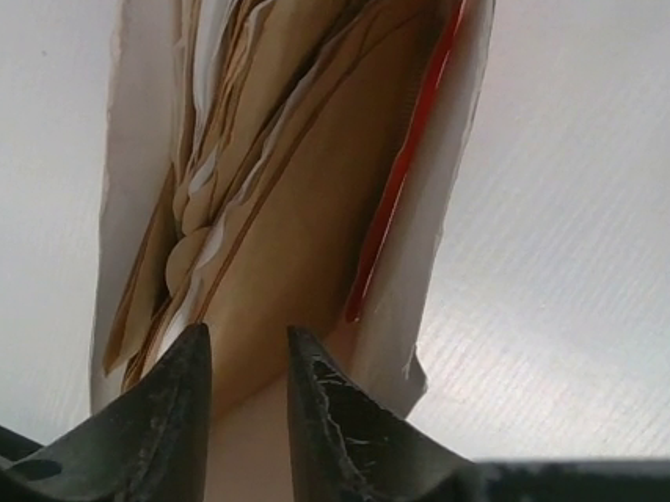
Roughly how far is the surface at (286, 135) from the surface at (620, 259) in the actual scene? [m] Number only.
0.152
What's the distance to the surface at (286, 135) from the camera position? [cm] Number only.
15.2
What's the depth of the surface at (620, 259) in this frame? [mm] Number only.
251
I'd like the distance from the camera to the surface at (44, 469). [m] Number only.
0.069
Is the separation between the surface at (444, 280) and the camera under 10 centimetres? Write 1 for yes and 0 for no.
0
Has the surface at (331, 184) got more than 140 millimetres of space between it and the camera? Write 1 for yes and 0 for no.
1
